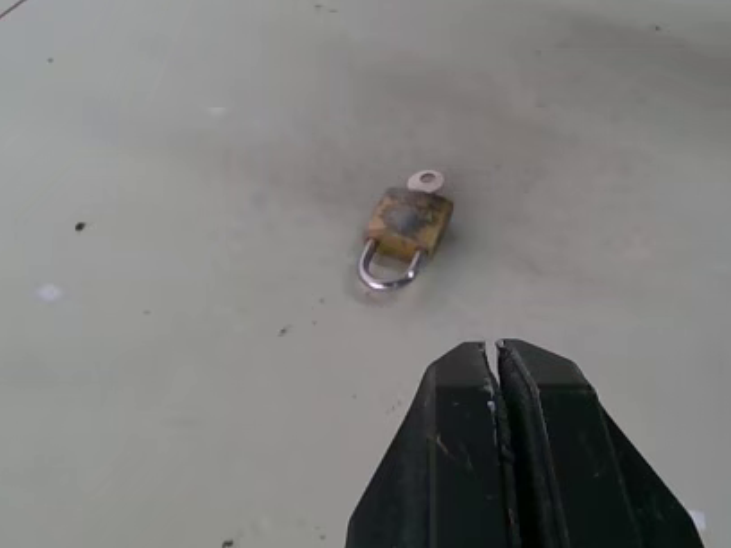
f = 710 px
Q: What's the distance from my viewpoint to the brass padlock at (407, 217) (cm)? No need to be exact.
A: 23 centimeters
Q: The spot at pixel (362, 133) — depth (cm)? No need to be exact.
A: 27 centimeters
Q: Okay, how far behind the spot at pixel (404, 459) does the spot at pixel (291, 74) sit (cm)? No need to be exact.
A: 21 centimeters
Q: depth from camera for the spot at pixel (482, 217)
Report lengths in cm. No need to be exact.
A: 24 centimeters
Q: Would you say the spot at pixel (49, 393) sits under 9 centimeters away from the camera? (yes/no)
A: no
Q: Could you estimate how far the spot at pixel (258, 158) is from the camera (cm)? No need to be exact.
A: 25 centimeters
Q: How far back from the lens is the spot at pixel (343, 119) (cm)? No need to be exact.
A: 27 centimeters
